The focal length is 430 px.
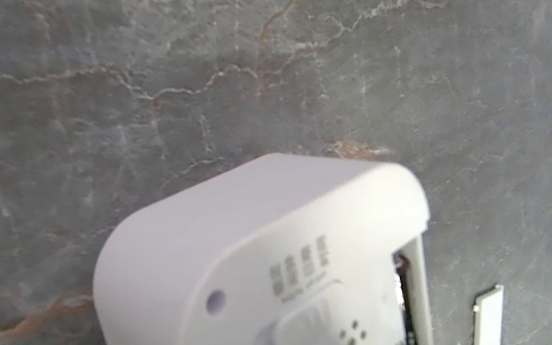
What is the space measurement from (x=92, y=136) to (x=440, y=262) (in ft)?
0.565

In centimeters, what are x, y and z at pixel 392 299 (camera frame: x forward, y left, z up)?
(10.7, -2.6, -2.8)

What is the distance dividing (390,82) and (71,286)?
0.139 meters

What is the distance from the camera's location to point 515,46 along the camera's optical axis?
25.5cm

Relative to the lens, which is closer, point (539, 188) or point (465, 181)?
point (465, 181)

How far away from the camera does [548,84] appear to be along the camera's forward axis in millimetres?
285

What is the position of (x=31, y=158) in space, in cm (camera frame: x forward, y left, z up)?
(9.1, 5.7, 0.3)

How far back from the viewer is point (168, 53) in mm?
115

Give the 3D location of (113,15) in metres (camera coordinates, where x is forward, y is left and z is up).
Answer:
(0.104, 0.041, 0.037)

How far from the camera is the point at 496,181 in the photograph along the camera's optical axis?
0.821ft

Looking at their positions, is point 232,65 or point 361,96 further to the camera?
point 361,96

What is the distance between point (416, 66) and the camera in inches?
7.65

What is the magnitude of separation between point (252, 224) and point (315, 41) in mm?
89

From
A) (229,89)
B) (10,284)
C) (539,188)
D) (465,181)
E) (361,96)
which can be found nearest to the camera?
(10,284)

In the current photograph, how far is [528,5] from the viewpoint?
0.859ft

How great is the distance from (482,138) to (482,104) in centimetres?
1.5

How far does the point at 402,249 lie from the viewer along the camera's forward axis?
109 mm

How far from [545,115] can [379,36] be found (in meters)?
0.159

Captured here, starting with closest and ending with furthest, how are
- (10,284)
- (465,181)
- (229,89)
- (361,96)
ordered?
1. (10,284)
2. (229,89)
3. (361,96)
4. (465,181)

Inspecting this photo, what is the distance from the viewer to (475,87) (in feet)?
0.749

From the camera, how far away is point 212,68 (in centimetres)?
12.5

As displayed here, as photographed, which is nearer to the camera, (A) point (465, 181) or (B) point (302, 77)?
(B) point (302, 77)

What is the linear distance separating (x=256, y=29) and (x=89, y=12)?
53 mm
